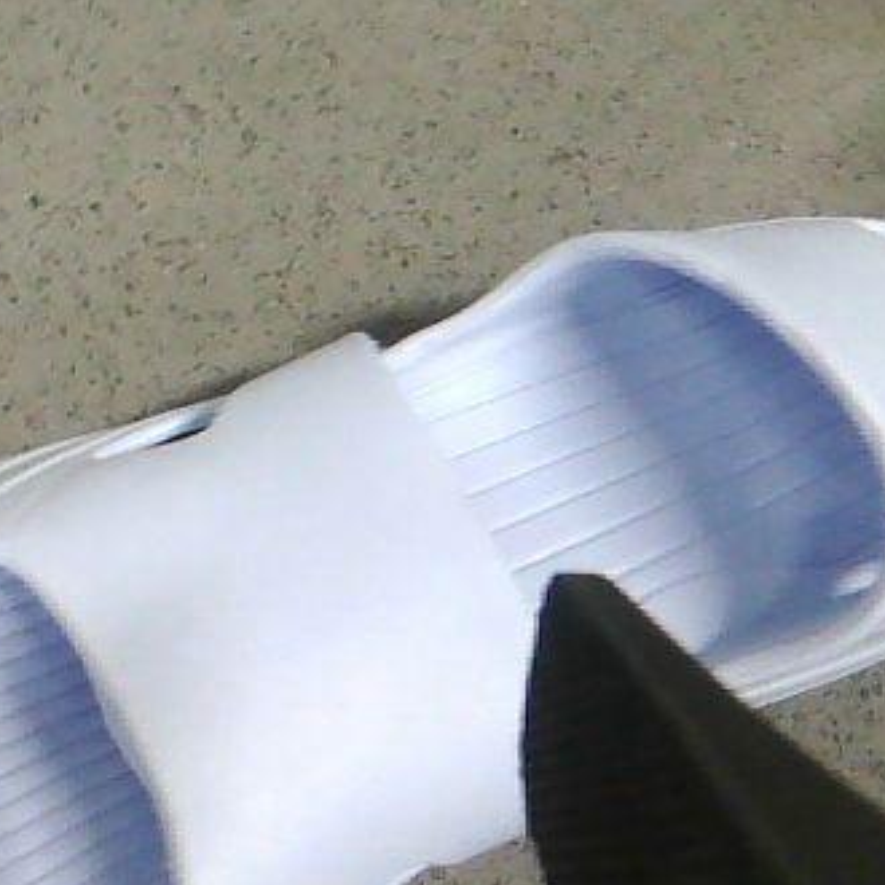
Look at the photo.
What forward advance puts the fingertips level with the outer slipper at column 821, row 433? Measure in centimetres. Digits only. 14.5
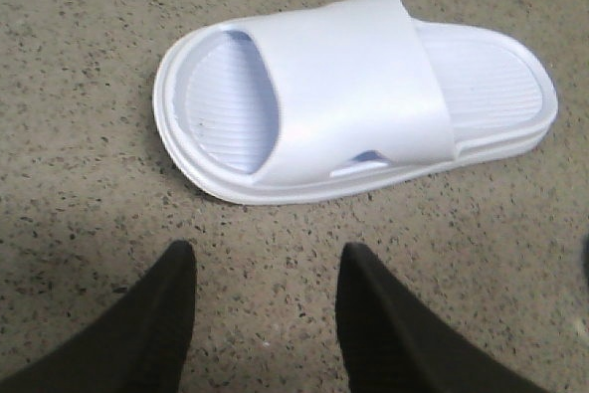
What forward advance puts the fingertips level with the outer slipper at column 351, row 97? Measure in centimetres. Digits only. 10.8
